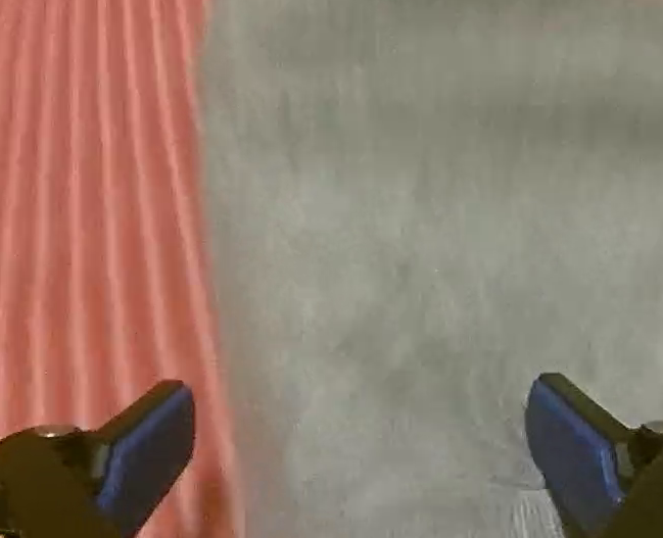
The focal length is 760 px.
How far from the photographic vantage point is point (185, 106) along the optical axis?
0.952 feet

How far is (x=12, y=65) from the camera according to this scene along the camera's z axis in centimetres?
31.2

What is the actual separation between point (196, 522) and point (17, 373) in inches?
2.89

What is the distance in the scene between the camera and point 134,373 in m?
0.213

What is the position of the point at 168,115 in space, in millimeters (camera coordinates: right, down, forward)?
(-64, -59, 288)

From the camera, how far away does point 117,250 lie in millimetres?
244

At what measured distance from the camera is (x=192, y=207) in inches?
10.05

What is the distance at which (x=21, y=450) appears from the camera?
99 mm

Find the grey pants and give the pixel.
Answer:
[555,167]

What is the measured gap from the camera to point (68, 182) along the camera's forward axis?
0.873 ft

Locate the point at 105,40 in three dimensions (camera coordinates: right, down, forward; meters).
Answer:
(-0.103, -0.102, 0.322)

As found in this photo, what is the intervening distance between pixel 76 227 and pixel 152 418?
0.483 feet

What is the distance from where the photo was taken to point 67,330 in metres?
0.223
